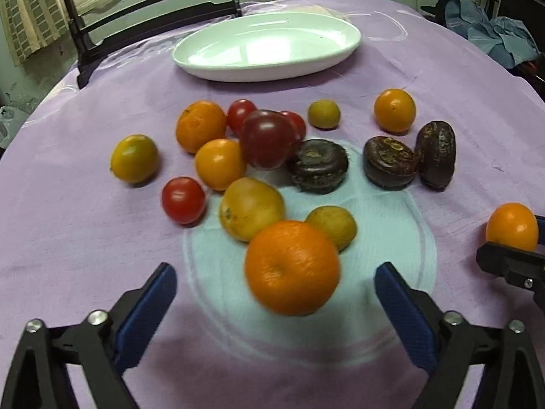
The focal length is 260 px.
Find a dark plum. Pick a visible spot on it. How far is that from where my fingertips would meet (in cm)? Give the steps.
Where the fingertips would meet: at (273, 259), depth ~ 13.1 cm
Dark plum: at (267, 138), depth ~ 14.4 cm
Forward = object depth - fingertip depth = 14.4 - 13.1 = 1.3 cm
Right of the fingertips ~ -0.4 cm
Down from the fingertips ~ -6.5 cm
Straight-line distance = sqrt(forward**2 + right**2 + down**2) = sqrt(1.3**2 + (-0.4)**2 + (-6.5)**2) = 6.6 cm
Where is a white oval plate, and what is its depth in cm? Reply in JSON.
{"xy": [265, 47], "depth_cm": 32.6}
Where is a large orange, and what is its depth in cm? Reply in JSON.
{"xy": [292, 268], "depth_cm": 10.3}
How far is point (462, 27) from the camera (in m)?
0.690
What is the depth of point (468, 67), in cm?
26.8
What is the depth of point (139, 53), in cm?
40.3
